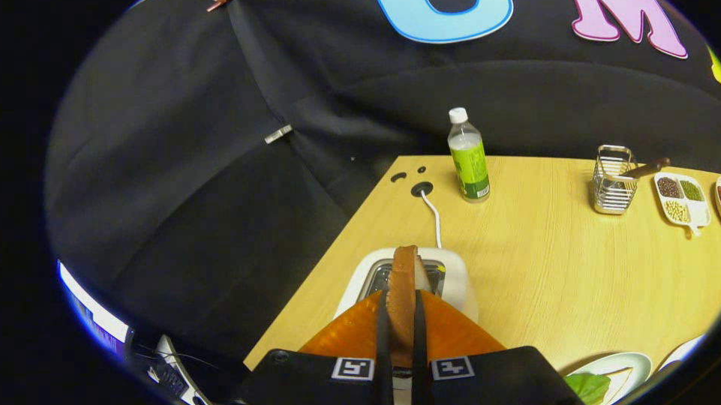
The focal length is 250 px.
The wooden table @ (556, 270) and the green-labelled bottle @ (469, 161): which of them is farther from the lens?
It would be the green-labelled bottle.
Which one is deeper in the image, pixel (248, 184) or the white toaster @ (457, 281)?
That would be pixel (248, 184).
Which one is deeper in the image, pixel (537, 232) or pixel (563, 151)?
The more distant is pixel (563, 151).
